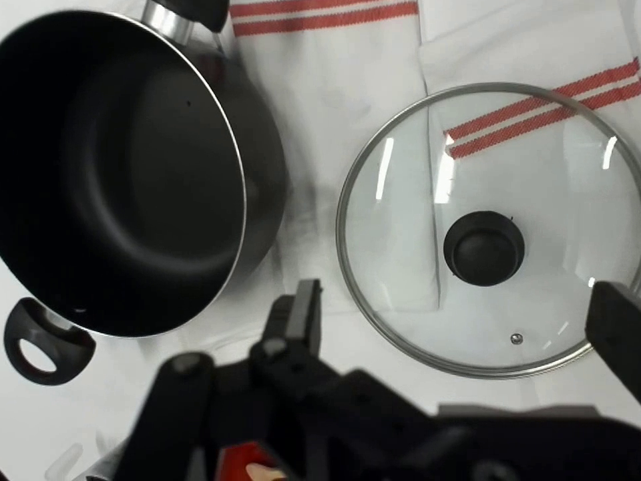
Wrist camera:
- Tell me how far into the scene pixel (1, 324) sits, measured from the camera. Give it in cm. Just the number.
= 59.2
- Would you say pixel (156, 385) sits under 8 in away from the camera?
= yes
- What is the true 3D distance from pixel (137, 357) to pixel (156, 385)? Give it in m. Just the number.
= 0.476
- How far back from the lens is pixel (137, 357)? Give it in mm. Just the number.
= 541
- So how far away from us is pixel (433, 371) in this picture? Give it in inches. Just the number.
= 17.4
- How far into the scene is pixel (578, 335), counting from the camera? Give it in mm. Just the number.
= 392
